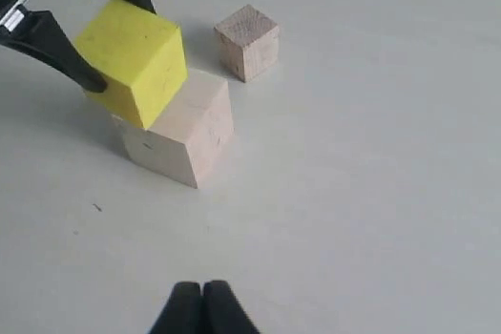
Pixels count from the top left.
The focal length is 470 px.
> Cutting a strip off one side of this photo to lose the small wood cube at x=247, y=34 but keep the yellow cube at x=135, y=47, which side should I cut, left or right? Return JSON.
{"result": "right"}
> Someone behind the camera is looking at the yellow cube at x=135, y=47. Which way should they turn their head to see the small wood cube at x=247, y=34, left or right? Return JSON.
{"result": "right"}
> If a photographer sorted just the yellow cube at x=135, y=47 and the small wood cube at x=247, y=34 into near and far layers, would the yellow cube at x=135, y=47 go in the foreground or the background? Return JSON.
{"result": "the foreground"}
